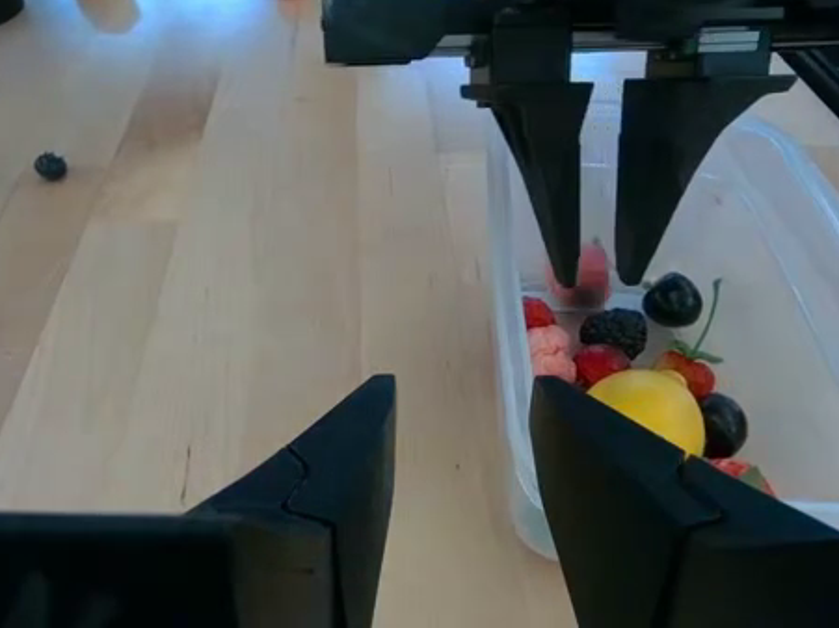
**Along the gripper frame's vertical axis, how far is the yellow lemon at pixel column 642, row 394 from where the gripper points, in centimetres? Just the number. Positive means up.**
-5.8

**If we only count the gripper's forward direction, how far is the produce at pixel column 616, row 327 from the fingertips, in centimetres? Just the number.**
15.5

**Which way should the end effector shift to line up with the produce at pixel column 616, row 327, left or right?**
right

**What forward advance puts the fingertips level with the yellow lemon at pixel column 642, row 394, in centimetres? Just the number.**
10.7

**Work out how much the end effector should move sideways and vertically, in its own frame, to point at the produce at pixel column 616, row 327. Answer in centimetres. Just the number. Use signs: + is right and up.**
[8.7, -5.0]

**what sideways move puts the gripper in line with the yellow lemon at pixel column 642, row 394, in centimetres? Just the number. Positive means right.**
8.2

